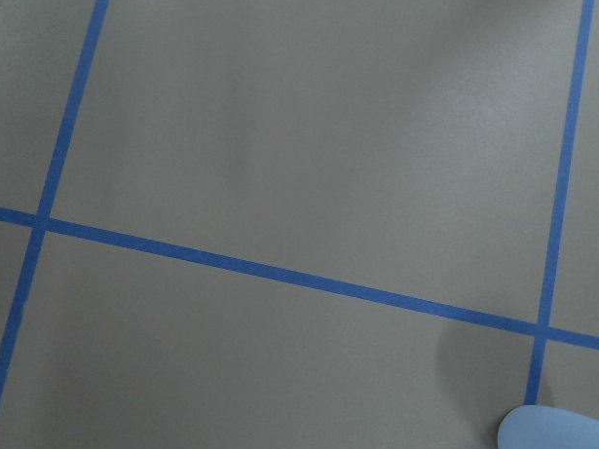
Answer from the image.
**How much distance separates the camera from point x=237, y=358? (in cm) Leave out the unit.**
34.5

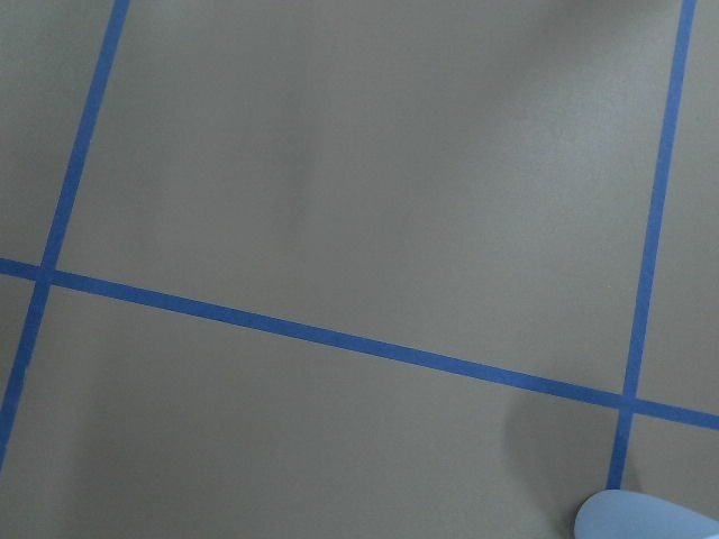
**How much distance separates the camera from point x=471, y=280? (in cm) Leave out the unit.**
35.9

